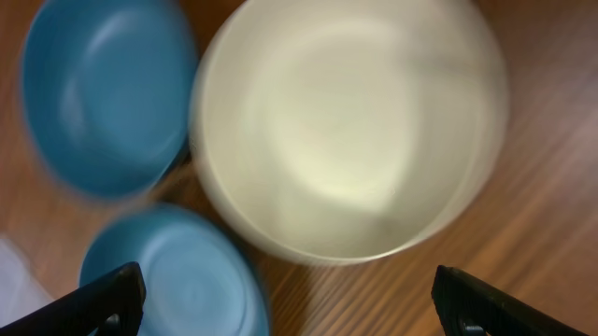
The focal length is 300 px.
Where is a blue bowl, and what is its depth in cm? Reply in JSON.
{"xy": [108, 69], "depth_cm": 32.2}
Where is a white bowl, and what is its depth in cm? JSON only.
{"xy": [349, 111], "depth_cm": 24.8}
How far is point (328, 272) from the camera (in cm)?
26.2
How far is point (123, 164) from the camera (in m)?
0.31
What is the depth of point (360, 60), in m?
0.24
